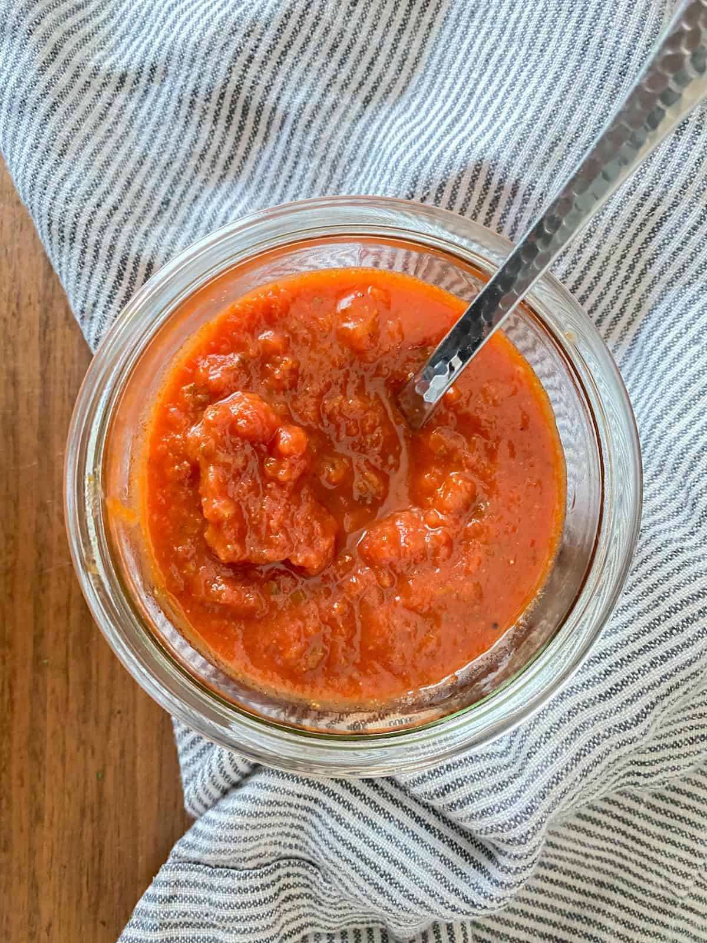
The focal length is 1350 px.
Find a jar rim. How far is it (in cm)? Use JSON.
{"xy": [202, 696], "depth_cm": 26.0}
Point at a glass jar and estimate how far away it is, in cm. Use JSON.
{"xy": [518, 650], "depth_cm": 26.8}
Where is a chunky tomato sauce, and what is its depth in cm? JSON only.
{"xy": [347, 491], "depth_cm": 25.2}
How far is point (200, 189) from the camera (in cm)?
29.8
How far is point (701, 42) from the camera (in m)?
0.198
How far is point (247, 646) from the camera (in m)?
0.255
